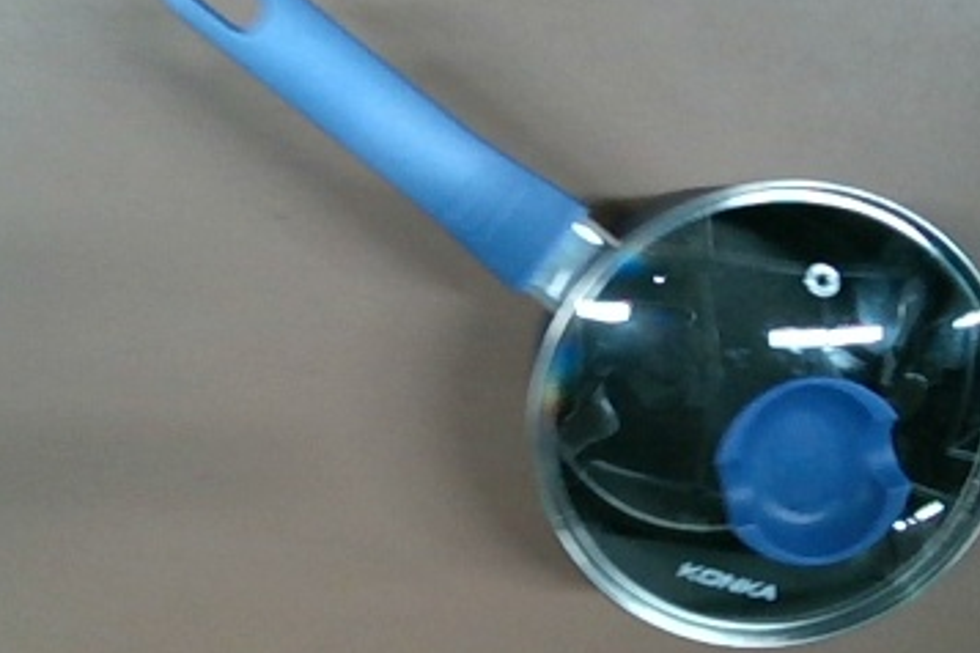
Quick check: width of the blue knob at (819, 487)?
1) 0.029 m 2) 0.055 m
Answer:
2
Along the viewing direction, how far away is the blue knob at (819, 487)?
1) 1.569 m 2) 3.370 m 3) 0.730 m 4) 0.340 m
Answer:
4
